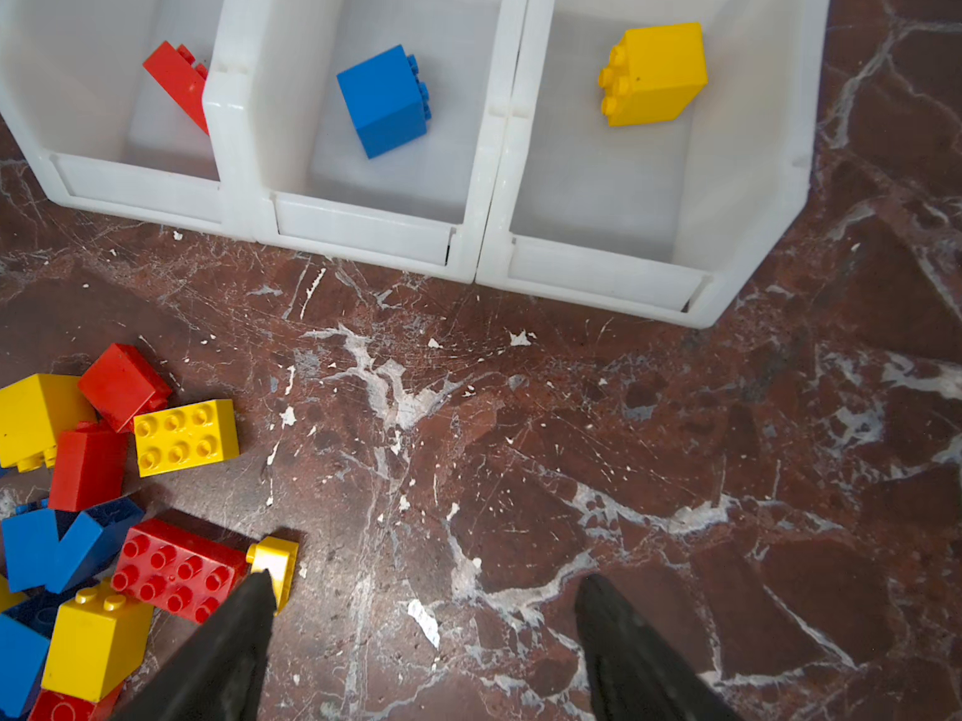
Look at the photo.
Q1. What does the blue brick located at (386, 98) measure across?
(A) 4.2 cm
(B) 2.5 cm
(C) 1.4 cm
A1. A

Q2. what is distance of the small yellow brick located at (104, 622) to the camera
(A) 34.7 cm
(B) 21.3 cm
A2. B

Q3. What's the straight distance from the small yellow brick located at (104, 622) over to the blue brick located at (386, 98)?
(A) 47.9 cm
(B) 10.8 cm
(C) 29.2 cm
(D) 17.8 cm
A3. C

